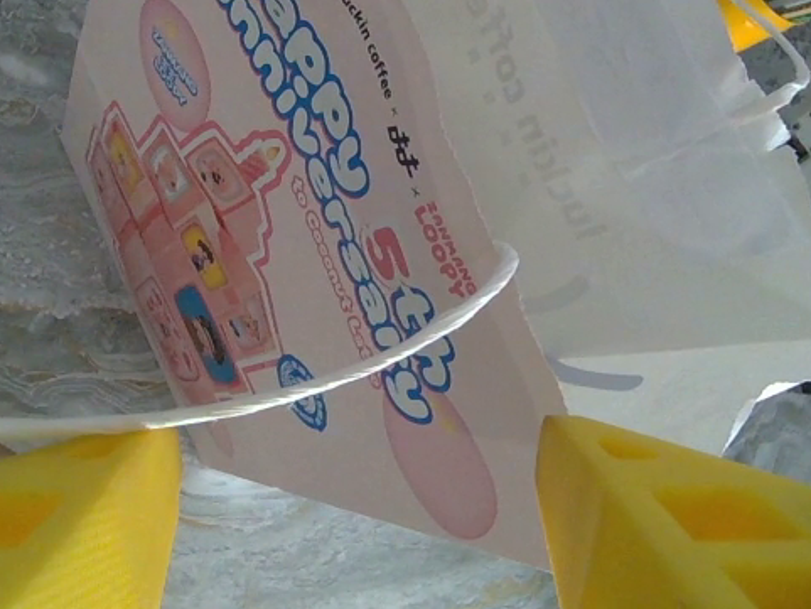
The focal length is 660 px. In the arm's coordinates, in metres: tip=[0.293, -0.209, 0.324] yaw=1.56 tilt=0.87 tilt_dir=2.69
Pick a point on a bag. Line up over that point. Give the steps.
Bag: pixel (279, 189)
Where the gripper would land: (104, 432)
Error right in the picture ≈ 0.015 m
Error up in the picture ≈ 0.069 m
Picture right, in the arm's axes = (cos(yaw), sin(yaw)) = (cos(1.56), sin(1.56)) = (0.011, 1.000)
Picture up, in the arm's axes = (-sin(yaw), cos(yaw)) = (-1.000, 0.011)
Move = error right × picture right + error up × picture up = 0.015 × (0.011, 1.000) + 0.069 × (-1.000, 0.011) = (-0.069, 0.016) m
Target = tip + move = (0.293, -0.209) + (-0.069, 0.016) = (0.224, -0.193) m
Distance to move = √((-0.069)² + 0.016²) = 0.071 m
Lined up before moving (within 0.02 m)? 0.071 ≥ 0.02, so no
